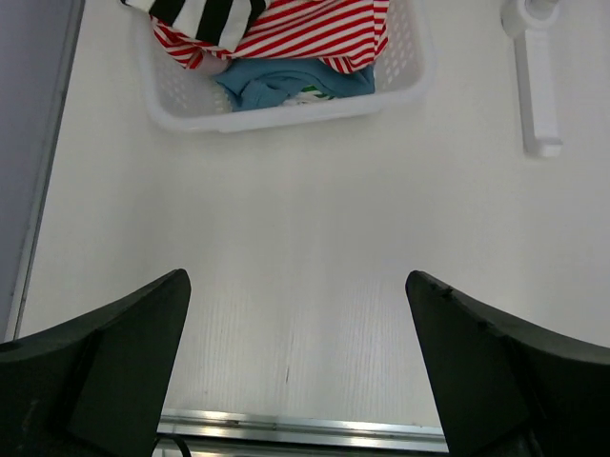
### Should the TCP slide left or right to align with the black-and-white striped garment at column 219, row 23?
Hmm, left.

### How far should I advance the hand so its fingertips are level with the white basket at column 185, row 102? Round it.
26 centimeters from the fingertips.

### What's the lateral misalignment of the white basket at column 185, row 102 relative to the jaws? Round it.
Estimate: 12 centimeters to the left.

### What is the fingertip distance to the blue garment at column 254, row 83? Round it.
roughly 27 centimeters

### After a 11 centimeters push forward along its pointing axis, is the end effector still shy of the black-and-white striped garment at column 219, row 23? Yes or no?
Yes

